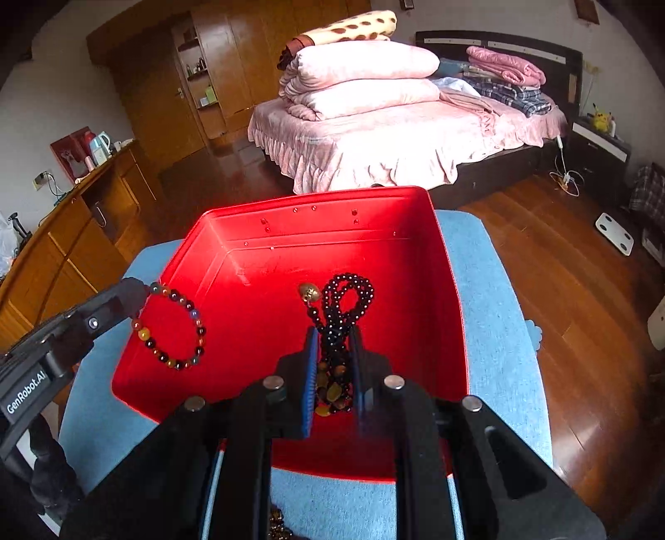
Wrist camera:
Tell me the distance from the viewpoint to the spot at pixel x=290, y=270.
The spot at pixel x=290, y=270 sits about 0.274 metres away.

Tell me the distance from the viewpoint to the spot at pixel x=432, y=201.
The spot at pixel x=432, y=201 sits about 0.960 metres away.

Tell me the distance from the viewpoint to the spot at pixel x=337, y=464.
The spot at pixel x=337, y=464 sits about 0.135 metres away.

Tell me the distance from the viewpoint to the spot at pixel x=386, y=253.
The spot at pixel x=386, y=253 sits about 0.264 metres away.

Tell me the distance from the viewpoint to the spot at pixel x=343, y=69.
The spot at pixel x=343, y=69 sits about 0.720 metres away.

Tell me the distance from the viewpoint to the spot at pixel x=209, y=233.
The spot at pixel x=209, y=233 sits about 0.276 metres away.

